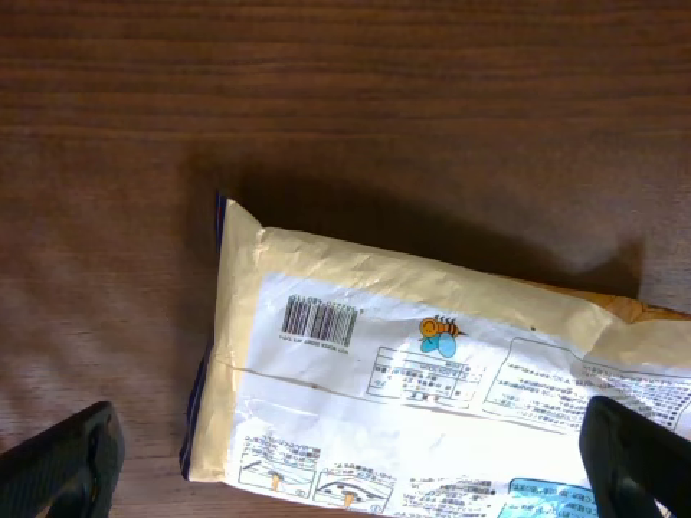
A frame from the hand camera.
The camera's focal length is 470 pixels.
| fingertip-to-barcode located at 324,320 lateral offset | 1 cm to the left |
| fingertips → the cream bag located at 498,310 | 9 cm |
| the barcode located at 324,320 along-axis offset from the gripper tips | 7 cm |
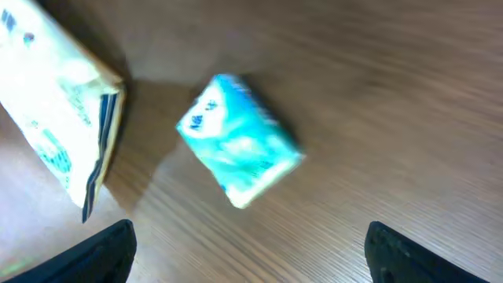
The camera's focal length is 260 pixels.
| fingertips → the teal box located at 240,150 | 8 cm |
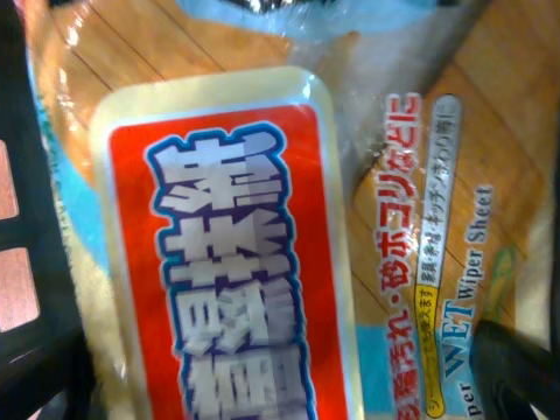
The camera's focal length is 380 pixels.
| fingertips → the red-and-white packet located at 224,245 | 3 cm |
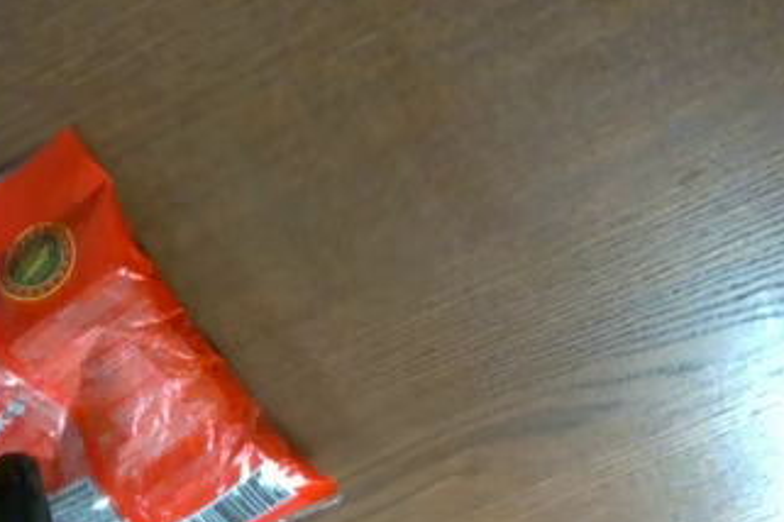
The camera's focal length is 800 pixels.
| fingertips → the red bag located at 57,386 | 22 cm |
